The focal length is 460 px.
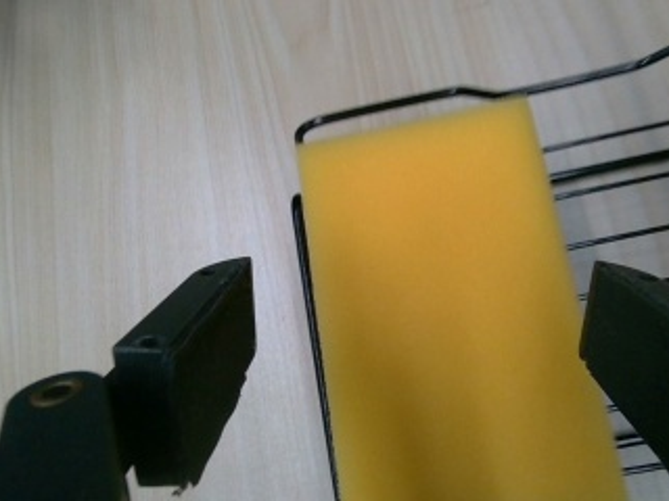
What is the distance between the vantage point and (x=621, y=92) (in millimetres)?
187

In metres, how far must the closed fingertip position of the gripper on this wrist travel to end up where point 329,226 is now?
0.04

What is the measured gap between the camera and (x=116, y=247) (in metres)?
0.22

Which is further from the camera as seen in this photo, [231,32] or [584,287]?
[231,32]

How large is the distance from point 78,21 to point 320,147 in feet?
0.67

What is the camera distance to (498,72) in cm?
20.2

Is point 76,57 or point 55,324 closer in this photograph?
point 55,324

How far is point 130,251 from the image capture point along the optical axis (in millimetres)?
222

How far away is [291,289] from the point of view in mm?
200

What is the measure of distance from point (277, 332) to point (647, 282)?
14.8 cm

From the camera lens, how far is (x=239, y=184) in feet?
0.71

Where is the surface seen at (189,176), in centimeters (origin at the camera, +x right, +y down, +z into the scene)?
(-6.9, -3.6, 22.4)

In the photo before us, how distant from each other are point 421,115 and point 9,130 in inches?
8.53

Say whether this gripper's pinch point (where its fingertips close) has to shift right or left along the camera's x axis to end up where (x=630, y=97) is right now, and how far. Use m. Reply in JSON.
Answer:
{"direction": "right", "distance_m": 0.110}

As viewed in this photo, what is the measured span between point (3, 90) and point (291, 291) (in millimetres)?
202

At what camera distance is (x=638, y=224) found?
17.3cm

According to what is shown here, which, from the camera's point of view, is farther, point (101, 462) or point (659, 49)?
point (659, 49)

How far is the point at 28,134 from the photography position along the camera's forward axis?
251mm

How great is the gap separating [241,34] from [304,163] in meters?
0.13

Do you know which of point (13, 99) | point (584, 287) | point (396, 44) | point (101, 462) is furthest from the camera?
point (13, 99)

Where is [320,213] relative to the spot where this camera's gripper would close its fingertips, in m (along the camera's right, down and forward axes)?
(-0.022, -0.018, 0.030)

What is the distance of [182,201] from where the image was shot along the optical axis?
22.2 centimetres

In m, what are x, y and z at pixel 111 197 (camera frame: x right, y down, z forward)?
(-0.108, -0.026, 0.231)

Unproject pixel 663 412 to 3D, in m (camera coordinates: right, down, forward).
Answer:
(0.052, 0.025, 0.067)

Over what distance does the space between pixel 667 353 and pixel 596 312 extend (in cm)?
1.8

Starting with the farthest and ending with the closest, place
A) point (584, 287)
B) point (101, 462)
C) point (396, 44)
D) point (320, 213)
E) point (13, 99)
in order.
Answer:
point (13, 99), point (396, 44), point (584, 287), point (320, 213), point (101, 462)

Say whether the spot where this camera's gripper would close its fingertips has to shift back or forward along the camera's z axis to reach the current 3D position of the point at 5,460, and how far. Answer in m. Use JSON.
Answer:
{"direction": "back", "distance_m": 0.058}
